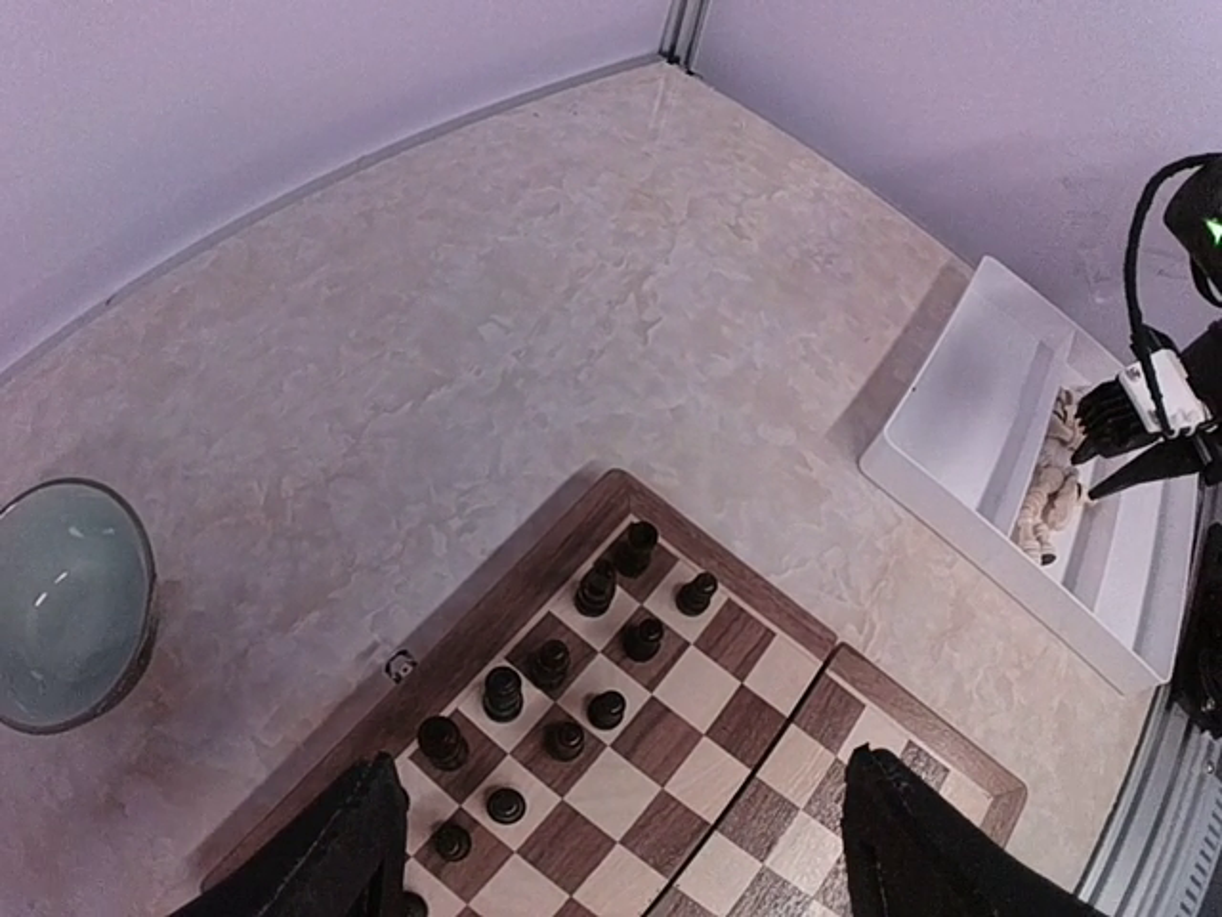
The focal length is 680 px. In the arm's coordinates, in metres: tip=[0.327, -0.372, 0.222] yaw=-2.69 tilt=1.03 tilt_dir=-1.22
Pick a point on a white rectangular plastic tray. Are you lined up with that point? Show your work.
White rectangular plastic tray: pixel (957, 449)
Where the gripper would land if lowered vertically: (546, 825)
Offset right in the picture ≈ 0.271 m
Offset up in the picture ≈ 0.221 m
Picture right, in the arm's axes = (cos(yaw), sin(yaw)) = (cos(-2.69), sin(-2.69)) = (-0.900, -0.436)
Picture up, in the arm's axes = (-sin(yaw), cos(yaw)) = (0.436, -0.900)
Move = offset right · picture right + offset up · picture up = 0.271 · (-0.900, -0.436) + 0.221 · (0.436, -0.900) = (-0.148, -0.317) m
Goal = tip + move = (0.327, -0.372) + (-0.148, -0.317) = (0.179, -0.689) m
Distance to move = √((-0.148)² + (-0.317)²) = 0.350 m
Lined up (within 0.02 m)? 0.350 ≥ 0.02, so no
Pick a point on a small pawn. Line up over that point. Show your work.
Small pawn: pixel (694, 597)
Where the gripper would land if lowered vertically: (546, 825)
Offset right in the picture ≈ 0.063 m
Offset up in the picture ≈ 0.100 m
Picture right, in the arm's axes = (cos(yaw), sin(yaw)) = (cos(-2.69), sin(-2.69)) = (-0.900, -0.436)
Picture up, in the arm's axes = (-sin(yaw), cos(yaw)) = (0.436, -0.900)
Move = offset right · picture right + offset up · picture up = 0.063 · (-0.900, -0.436) + 0.100 · (0.436, -0.900) = (-0.013, -0.117) m
Goal = tip + move = (0.327, -0.372) + (-0.013, -0.117) = (0.314, -0.489) m
Distance to move = √((-0.013)² + (-0.117)²) = 0.118 m
Already lined up (within 0.02 m)? 0.118 ≥ 0.02, so no
